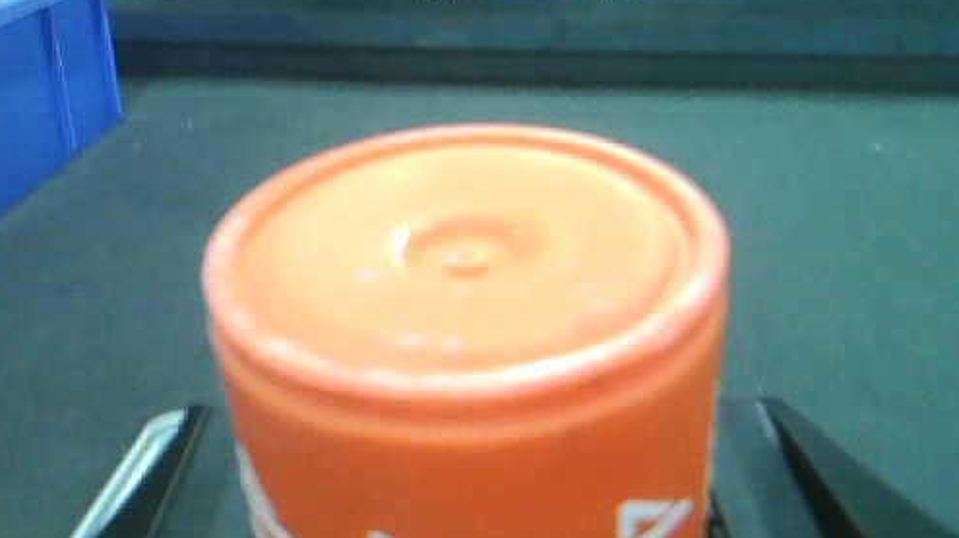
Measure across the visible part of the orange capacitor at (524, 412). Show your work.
Real size ≈ 3.9 cm
Opposite edges: (231, 412), (715, 412)
Size in pixels = 715 - 231 = 484 px
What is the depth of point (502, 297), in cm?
7.4
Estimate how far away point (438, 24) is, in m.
1.154
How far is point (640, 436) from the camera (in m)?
0.071
